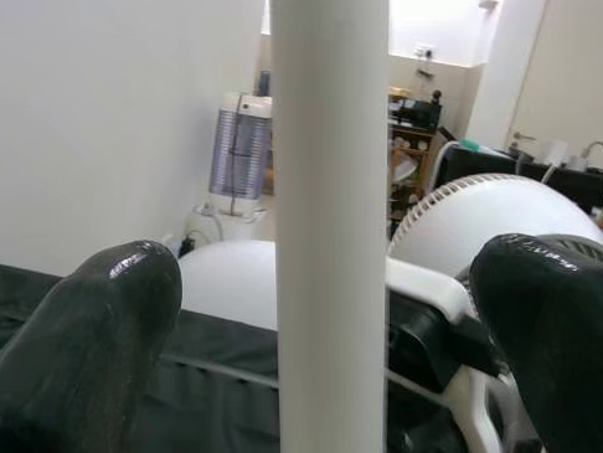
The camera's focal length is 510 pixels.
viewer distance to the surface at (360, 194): 85 millimetres
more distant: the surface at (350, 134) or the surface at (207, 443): The surface at (207, 443)
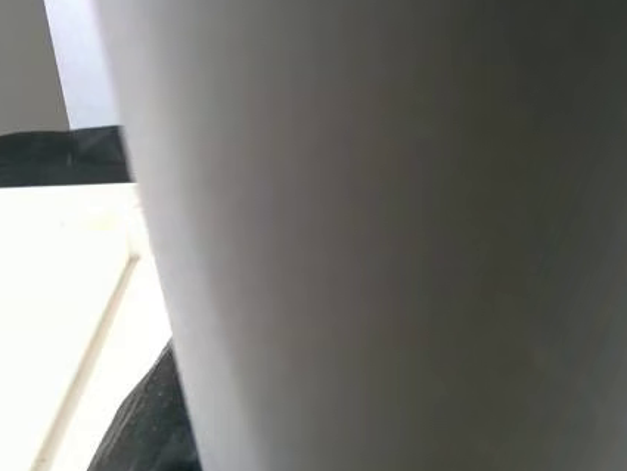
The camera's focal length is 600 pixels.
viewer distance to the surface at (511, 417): 53 millimetres
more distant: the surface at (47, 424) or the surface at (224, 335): The surface at (47, 424)
